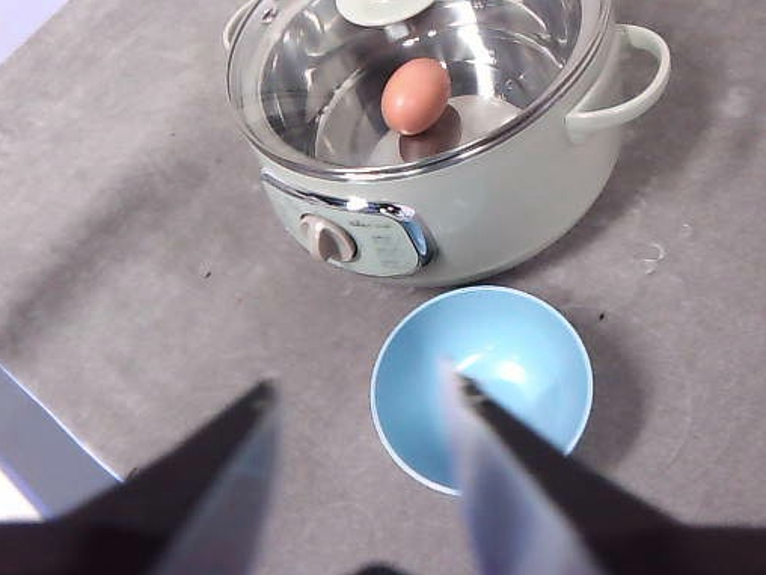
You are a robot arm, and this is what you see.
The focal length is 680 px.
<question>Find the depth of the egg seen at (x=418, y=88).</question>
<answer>45.4 centimetres.</answer>
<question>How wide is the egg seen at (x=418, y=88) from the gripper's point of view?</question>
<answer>5.3 centimetres.</answer>
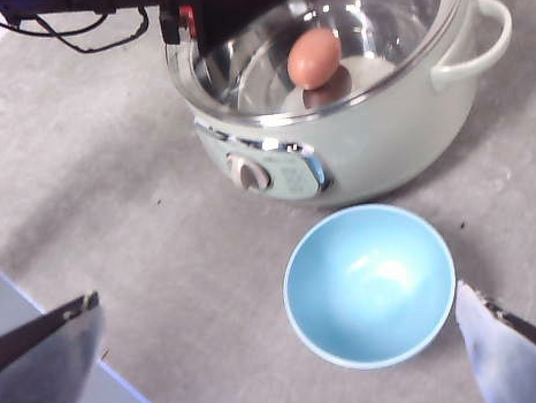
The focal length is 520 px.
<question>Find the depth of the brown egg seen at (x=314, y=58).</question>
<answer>44.4 centimetres.</answer>
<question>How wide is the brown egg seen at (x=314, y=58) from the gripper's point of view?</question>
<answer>4.5 centimetres.</answer>
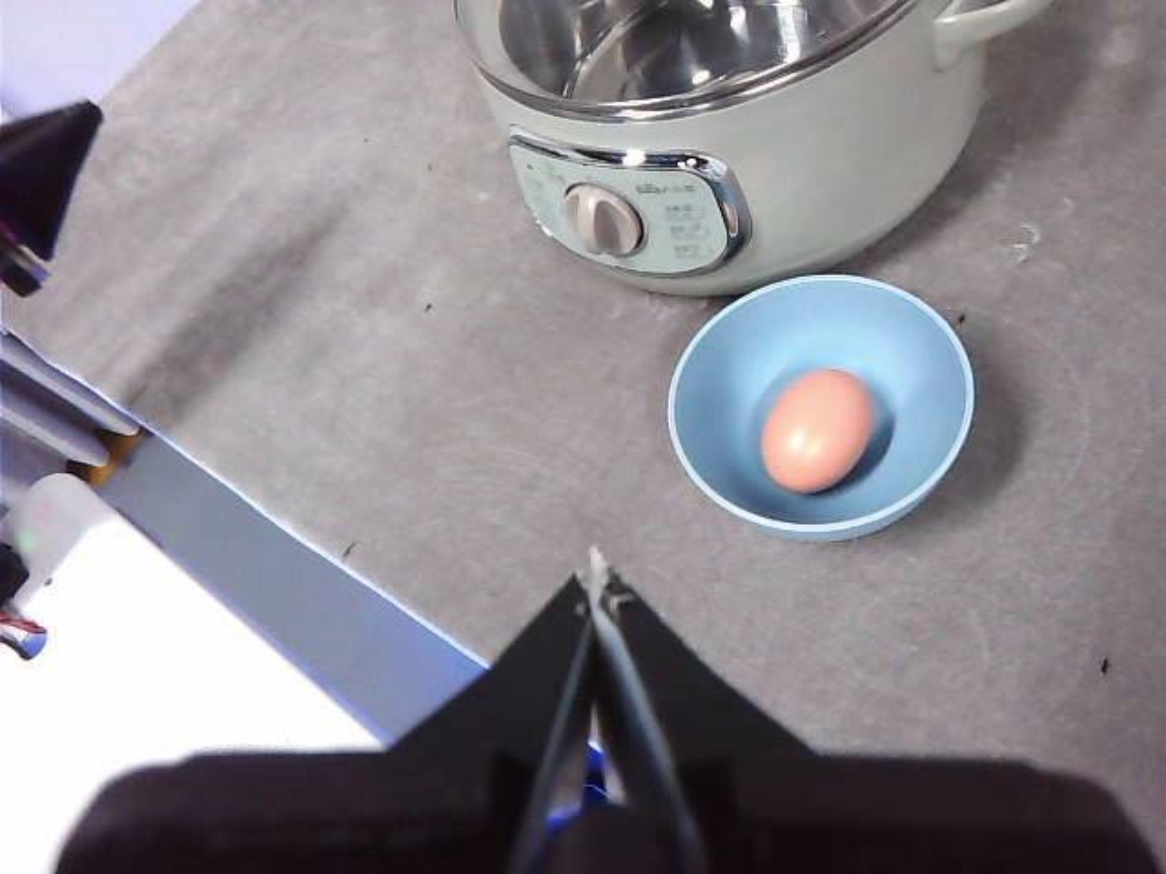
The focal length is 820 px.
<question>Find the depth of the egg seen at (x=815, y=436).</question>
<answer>34.4 centimetres.</answer>
